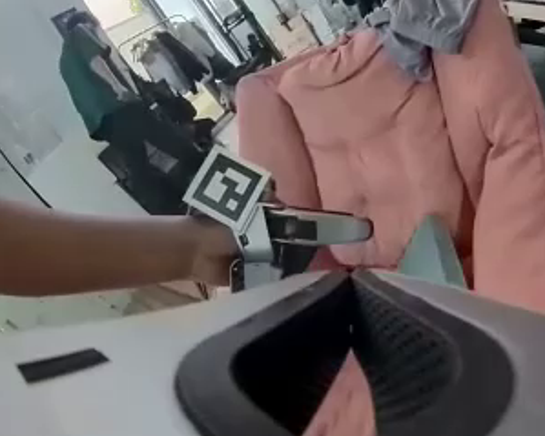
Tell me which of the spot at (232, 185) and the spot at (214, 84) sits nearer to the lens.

spot at (232, 185)

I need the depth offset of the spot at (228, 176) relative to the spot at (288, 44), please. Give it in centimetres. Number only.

-385.4

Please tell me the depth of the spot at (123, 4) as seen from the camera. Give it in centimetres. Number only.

288.3

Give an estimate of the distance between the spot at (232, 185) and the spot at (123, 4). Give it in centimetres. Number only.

421.5

